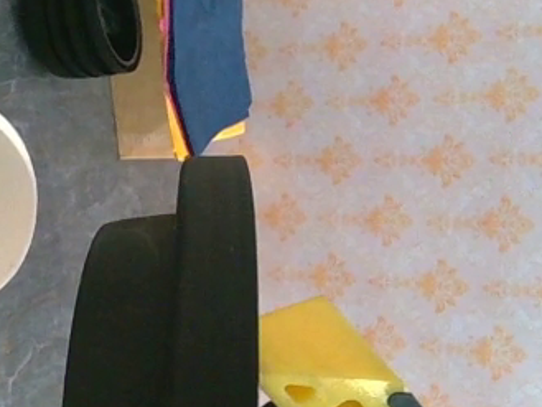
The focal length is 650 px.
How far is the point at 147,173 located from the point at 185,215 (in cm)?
60.5

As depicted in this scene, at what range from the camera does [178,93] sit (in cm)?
58.2

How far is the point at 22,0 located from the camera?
0.463 metres

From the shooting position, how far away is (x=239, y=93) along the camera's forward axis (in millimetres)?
740

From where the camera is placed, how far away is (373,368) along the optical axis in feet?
0.512

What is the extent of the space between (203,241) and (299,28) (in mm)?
809

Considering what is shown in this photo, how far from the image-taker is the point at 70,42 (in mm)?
448

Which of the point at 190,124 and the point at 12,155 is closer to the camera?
the point at 12,155

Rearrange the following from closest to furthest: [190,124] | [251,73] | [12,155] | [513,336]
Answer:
[12,155], [190,124], [513,336], [251,73]

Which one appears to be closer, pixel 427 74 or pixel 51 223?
pixel 51 223

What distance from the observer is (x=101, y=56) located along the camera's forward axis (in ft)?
1.491

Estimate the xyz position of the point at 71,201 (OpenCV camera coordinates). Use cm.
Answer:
(-16.9, -0.2, 53.3)

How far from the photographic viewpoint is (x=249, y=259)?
0.236ft

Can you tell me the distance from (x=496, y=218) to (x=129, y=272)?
2.407 feet

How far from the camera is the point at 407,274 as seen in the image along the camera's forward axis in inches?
30.66

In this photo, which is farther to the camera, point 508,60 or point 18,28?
point 508,60

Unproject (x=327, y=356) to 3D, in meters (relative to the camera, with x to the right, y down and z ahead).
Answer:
(0.013, 0.036, 0.153)

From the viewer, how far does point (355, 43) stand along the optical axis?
0.828 meters

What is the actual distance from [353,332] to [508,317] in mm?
633

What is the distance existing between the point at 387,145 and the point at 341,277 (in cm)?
16.4

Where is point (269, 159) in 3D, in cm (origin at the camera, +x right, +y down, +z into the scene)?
(-0.5, -5.6, 84.0)

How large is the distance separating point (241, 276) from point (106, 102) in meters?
0.546

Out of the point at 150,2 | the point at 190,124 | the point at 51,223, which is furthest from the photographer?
the point at 190,124
